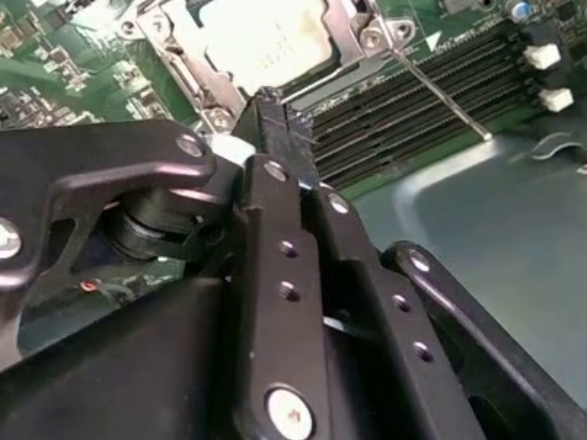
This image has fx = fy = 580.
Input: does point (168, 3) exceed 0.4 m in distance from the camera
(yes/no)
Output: no
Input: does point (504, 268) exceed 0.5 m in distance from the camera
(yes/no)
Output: no
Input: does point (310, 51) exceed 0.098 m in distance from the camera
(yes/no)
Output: yes
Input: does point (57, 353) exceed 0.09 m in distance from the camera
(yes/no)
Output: no
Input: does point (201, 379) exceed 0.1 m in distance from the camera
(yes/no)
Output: no
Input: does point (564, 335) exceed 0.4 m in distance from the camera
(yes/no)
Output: no
